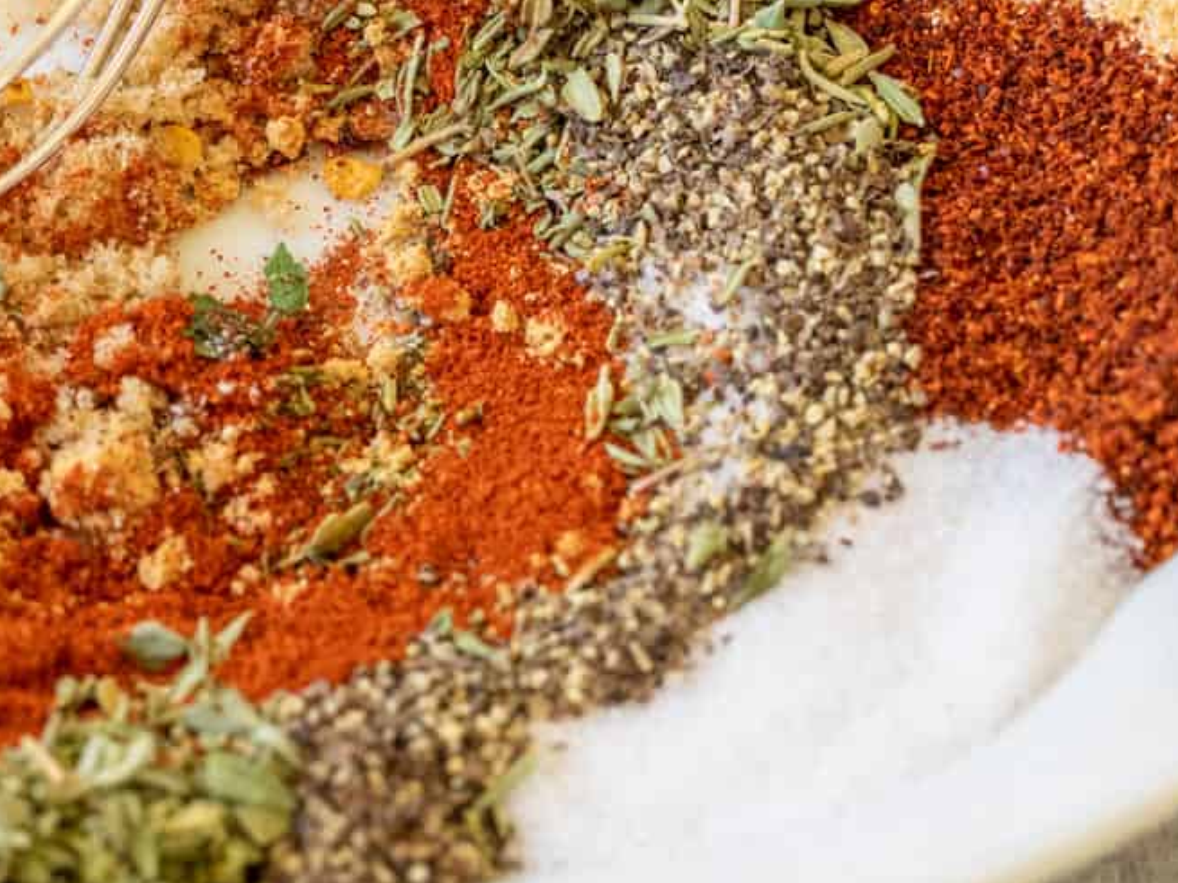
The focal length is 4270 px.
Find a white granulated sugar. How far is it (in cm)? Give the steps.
Pixel: (855, 662)
Opposite edges: (531, 864), (1106, 500)
Size in pixels = sqrt((1106 - 531)^2 + (864 - 500)^2) = 681 px
True size: about 6.0 cm
Distance from the camera = focal length * true size / size in pixels = 4270 * 6.0 / 681 = 37.6 cm
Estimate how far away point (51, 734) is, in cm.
37.0
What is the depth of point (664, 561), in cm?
38.5
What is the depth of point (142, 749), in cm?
36.6
